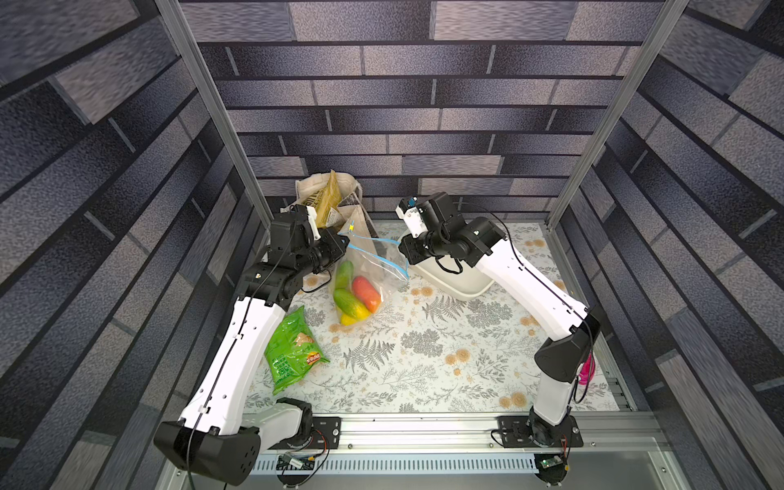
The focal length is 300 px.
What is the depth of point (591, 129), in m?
0.969
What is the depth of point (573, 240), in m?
1.147
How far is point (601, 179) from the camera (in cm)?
97.9
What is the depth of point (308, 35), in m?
0.769
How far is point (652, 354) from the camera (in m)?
0.782
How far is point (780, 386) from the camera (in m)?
0.526
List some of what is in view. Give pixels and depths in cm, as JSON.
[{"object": "aluminium front rail", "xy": [464, 453], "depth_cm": 73.1}]
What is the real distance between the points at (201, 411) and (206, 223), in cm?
63.6
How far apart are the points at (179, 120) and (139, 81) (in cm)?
12.8
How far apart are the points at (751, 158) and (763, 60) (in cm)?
17.4
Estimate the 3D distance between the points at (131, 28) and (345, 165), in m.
0.604
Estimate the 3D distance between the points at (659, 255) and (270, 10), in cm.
115.2
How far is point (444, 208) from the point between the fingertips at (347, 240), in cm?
27.2
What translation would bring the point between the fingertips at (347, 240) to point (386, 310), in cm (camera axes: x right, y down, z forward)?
8.7, 22.4, 26.2
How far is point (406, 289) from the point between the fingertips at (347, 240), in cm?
38.2
